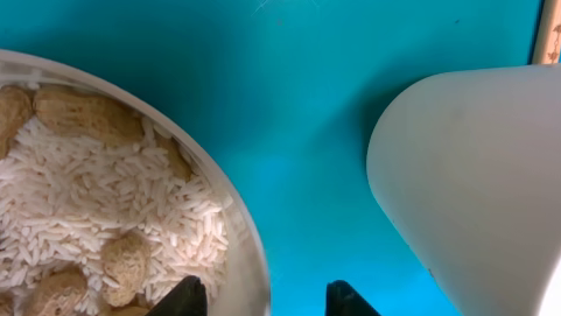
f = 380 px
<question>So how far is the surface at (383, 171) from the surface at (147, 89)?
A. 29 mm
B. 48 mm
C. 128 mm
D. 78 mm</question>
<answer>D</answer>
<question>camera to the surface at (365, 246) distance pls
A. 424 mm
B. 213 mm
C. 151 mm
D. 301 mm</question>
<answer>C</answer>
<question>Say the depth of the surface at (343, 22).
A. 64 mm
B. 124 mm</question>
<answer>B</answer>
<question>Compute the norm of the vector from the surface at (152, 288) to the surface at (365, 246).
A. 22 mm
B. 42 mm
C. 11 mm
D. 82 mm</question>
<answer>D</answer>
